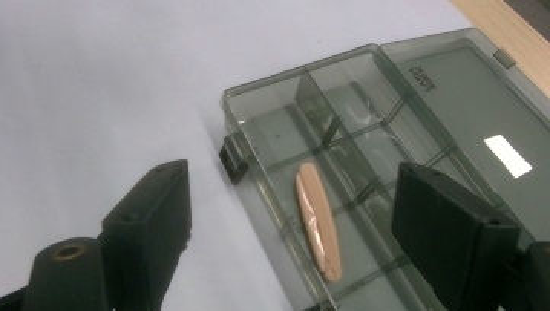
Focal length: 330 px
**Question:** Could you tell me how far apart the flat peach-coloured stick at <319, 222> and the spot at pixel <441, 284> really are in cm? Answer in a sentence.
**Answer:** The distance from the flat peach-coloured stick at <319, 222> to the spot at pixel <441, 284> is 14.2 cm.

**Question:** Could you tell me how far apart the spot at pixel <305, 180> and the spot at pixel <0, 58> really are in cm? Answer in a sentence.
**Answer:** The distance from the spot at pixel <305, 180> to the spot at pixel <0, 58> is 26.5 cm.

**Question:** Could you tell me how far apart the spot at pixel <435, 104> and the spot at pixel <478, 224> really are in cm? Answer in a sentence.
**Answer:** The distance from the spot at pixel <435, 104> to the spot at pixel <478, 224> is 23.8 cm.

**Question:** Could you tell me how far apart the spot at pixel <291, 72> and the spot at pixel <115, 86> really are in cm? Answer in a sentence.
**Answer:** The distance from the spot at pixel <291, 72> to the spot at pixel <115, 86> is 14.2 cm.

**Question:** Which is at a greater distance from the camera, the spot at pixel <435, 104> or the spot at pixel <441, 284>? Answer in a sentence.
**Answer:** Comparing the spot at pixel <441, 284> and the spot at pixel <435, 104>, the more distant object is the spot at pixel <435, 104>.

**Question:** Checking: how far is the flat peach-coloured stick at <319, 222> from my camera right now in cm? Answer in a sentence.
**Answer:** Along the camera's viewing axis, the flat peach-coloured stick at <319, 222> is 22.0 cm out.

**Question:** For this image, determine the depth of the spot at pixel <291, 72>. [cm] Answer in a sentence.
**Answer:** The spot at pixel <291, 72> lies at roughly 24.1 cm from the camera.

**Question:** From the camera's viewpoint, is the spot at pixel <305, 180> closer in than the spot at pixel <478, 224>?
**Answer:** no

